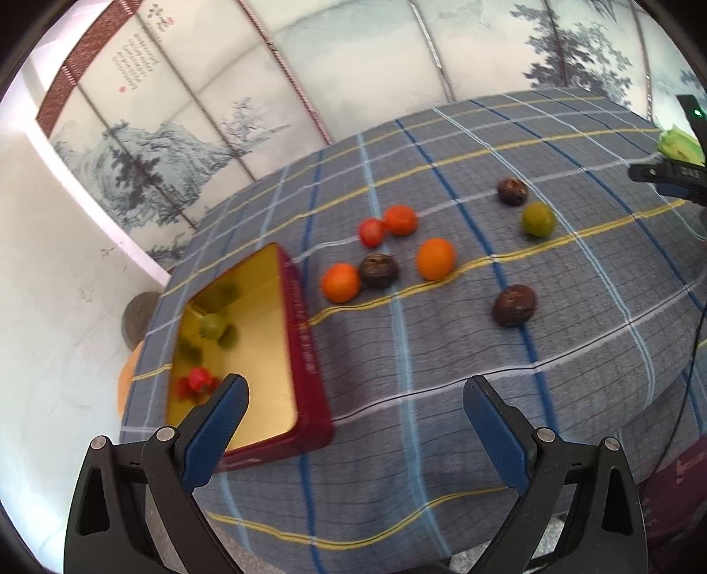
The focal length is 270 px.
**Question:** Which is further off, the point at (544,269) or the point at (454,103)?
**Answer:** point at (454,103)

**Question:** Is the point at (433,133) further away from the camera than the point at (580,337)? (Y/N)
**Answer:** Y

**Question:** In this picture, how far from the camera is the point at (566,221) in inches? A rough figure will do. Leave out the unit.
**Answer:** 9

